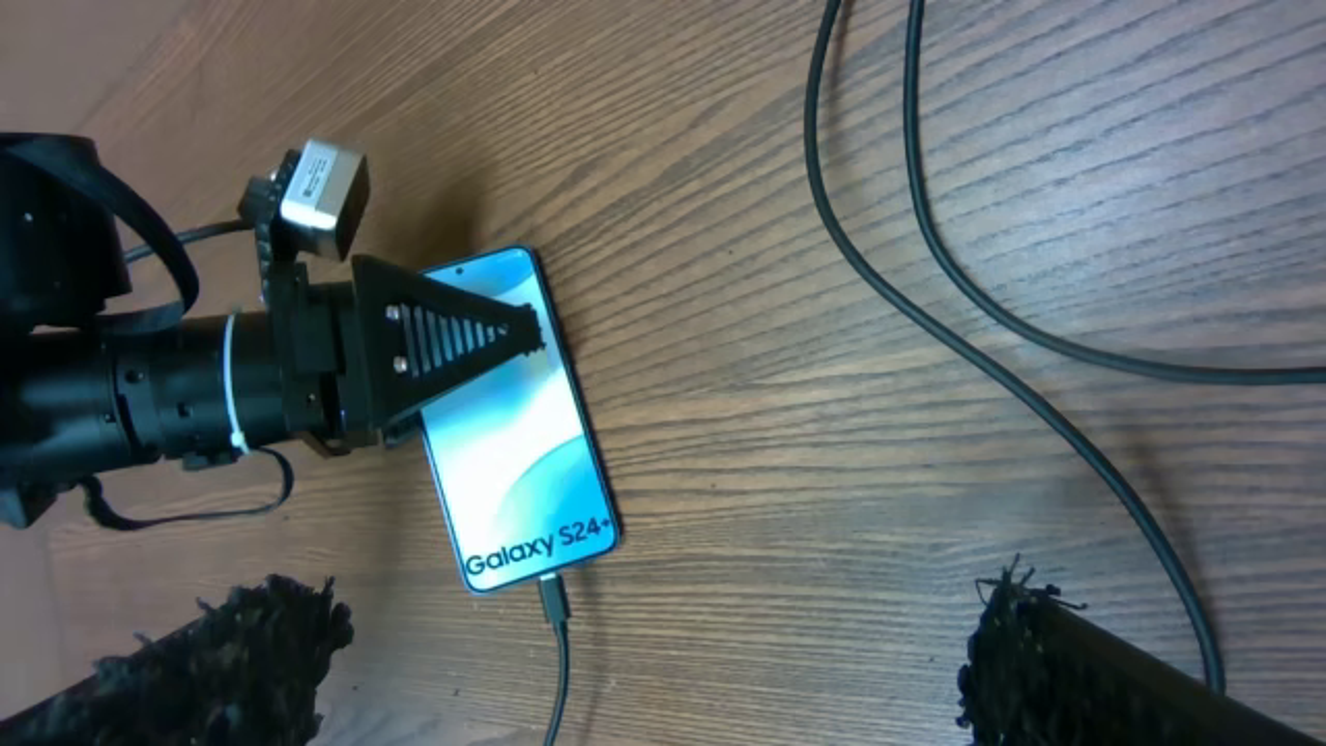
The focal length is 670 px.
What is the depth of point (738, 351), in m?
0.288
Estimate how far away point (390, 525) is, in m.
0.422
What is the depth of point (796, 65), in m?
0.267
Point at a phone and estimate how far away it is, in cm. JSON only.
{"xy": [508, 442], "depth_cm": 32.6}
